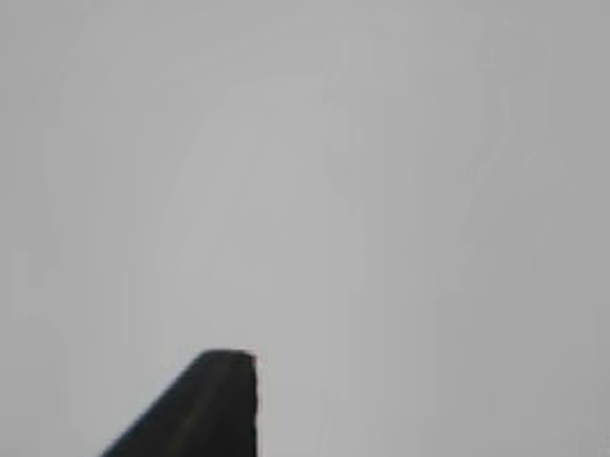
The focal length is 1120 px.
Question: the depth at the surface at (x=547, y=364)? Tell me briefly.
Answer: Depth: 15.7 in.

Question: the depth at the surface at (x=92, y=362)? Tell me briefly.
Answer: Depth: 16.0 in.

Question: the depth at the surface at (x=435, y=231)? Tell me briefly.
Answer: Depth: 17.1 in.

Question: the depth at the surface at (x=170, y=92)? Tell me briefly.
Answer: Depth: 18.7 in.

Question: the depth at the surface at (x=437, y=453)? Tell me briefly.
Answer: Depth: 15.0 in.

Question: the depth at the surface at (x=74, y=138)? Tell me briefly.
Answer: Depth: 18.2 in.

